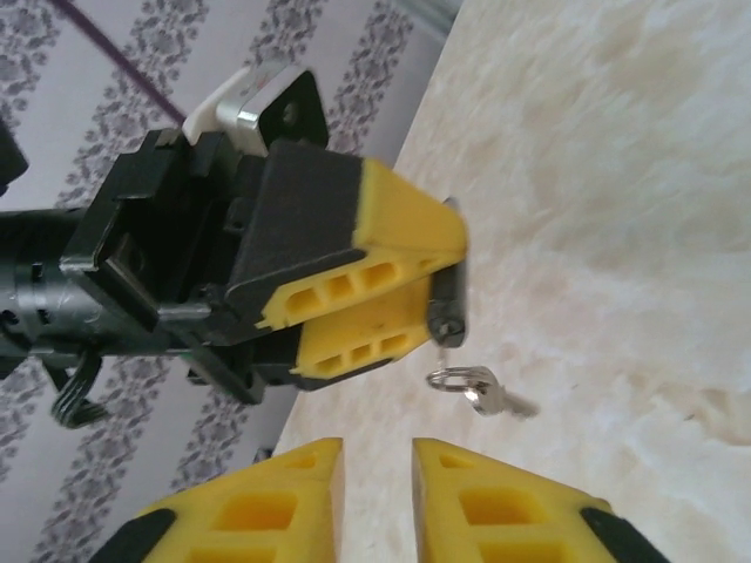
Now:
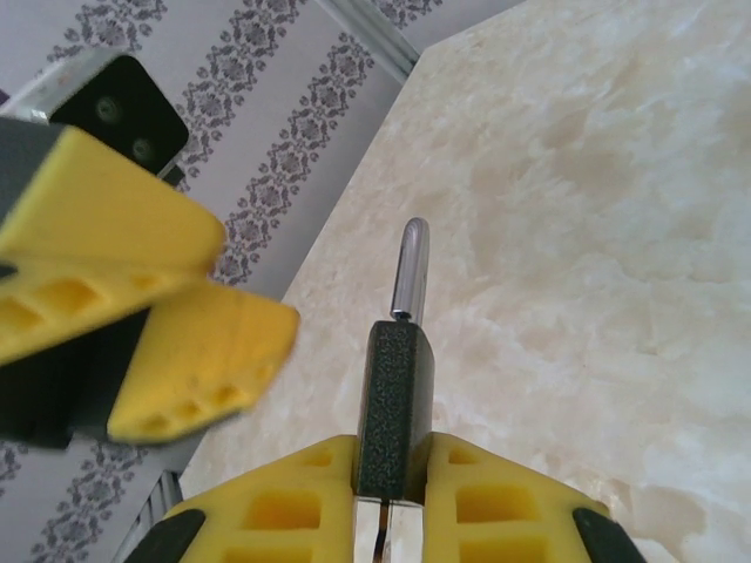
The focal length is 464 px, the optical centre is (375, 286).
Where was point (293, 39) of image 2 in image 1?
[329, 15]
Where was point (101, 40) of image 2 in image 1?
[155, 50]
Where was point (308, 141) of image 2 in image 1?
[356, 117]
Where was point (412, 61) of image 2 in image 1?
[451, 17]
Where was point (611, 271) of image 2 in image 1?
[685, 173]
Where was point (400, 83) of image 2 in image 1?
[442, 42]
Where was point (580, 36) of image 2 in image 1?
out of view
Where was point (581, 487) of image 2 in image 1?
[670, 402]
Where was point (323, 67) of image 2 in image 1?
[361, 41]
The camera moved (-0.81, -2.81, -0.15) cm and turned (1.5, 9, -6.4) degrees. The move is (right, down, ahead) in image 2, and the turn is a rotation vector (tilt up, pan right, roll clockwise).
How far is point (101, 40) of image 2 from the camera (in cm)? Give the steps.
In image 1: (155, 50)
Lens distortion: small
Without the rotation = (155, 50) rotated by (-1.5, -9, 6.4) degrees = (92, 16)
Parallax in y = 16 − 40 = -24 px
Pixels from centre = 16 − 286 = -270 px
Depth = (focal length × move down − pixels from centre × move ahead) ÷ parallax = (464 × (-2.81) − (-270) × (-0.15)) ÷ (-24) = (-1303.84 − 40.5) ÷ (-24) = -1344.34 ÷ (-24) = 56.0 cm
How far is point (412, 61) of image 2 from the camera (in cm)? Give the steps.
In image 1: (451, 17)
Lens distortion: small
Without the rotation = (451, 17) rotated by (-1.5, -9, 6.4) degrees = (405, 43)
Parallax in y = 43 − 61 = -18 px
Pixels from centre = 43 − 286 = -243 px
Depth = (focal length × move down − pixels from centre × move ahead) ÷ parallax = (464 × (-2.81) − (-243) × (-0.15)) ÷ (-18) = (-1303.84 − 36.45) ÷ (-18) = -1340.29 ÷ (-18) = 74.5 cm
